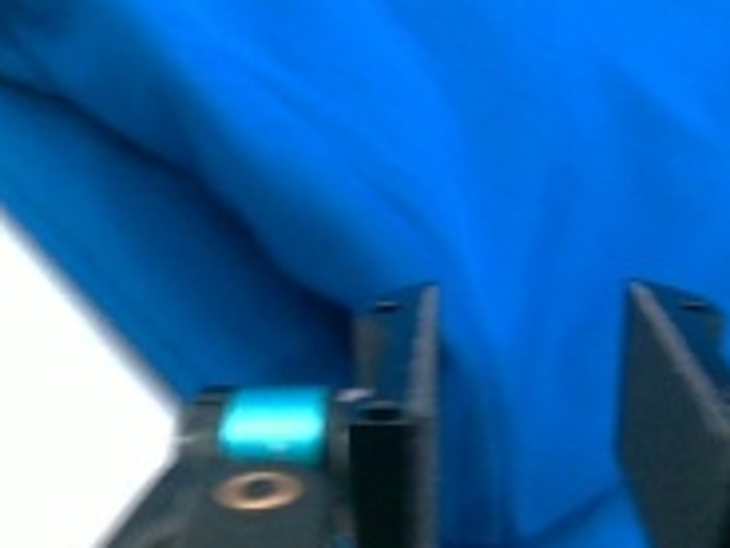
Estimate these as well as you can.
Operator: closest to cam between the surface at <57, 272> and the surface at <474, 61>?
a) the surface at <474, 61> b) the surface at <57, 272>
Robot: b) the surface at <57, 272>
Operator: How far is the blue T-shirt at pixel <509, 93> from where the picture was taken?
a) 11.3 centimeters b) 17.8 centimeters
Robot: b) 17.8 centimeters
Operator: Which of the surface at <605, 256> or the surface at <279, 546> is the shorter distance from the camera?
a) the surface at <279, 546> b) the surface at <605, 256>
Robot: a) the surface at <279, 546>
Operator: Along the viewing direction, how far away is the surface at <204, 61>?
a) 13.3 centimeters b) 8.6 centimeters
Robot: a) 13.3 centimeters
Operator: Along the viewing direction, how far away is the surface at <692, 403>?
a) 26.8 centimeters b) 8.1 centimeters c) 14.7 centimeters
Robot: b) 8.1 centimeters
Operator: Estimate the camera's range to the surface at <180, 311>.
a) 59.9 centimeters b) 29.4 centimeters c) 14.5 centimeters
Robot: c) 14.5 centimeters
